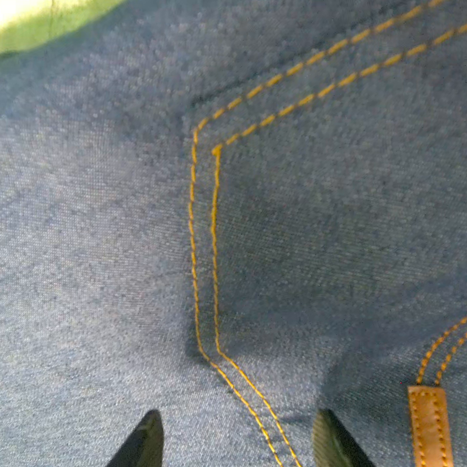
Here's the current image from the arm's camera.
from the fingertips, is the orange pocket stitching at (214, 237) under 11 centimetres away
yes
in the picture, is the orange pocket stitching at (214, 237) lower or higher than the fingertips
higher
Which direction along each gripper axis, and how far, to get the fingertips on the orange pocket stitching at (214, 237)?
0.5 centimetres to the left / 5.3 centimetres up / 1.9 centimetres forward
